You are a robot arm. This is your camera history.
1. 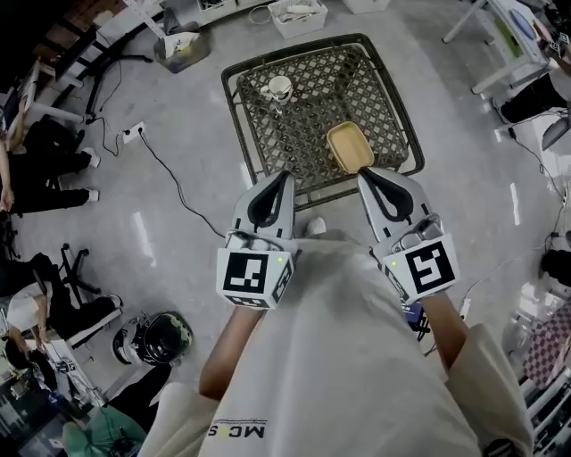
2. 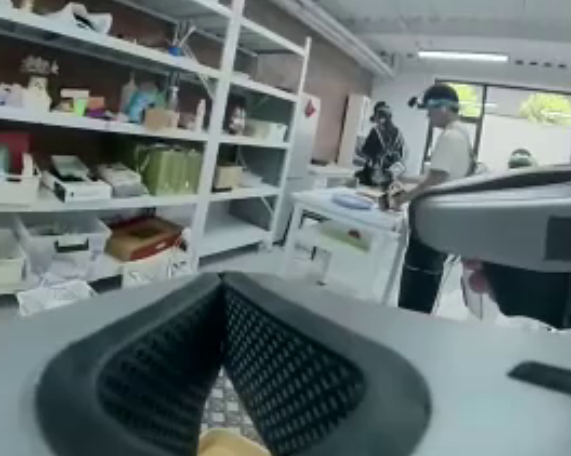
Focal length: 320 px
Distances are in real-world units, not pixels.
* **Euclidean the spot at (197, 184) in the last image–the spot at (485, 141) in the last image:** 17.4 feet.
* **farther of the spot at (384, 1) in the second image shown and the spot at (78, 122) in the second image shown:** The spot at (384, 1) in the second image shown.
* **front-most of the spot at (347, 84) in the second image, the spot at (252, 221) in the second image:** The spot at (252, 221) in the second image.
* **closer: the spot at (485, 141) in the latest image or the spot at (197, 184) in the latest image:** The spot at (197, 184) in the latest image.
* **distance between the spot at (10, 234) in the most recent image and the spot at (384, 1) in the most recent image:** 14.1 feet.
